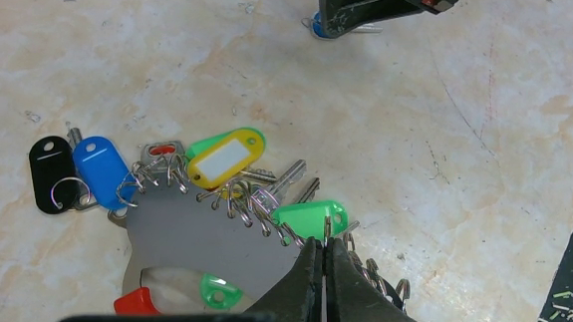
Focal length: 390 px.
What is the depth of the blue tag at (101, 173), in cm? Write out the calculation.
Actual span ≈ 2.2 cm
Edge pixels: (87, 183), (122, 161)
Span in the image = √((122 − 87)² + (183 − 161)²) = 41 px
Distance from the camera = focal length × actual span / span in the image = 390 × 2.2 / 41 = 20.9 cm
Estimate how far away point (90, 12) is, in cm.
25.9
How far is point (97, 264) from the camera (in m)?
0.20
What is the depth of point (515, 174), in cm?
25.5
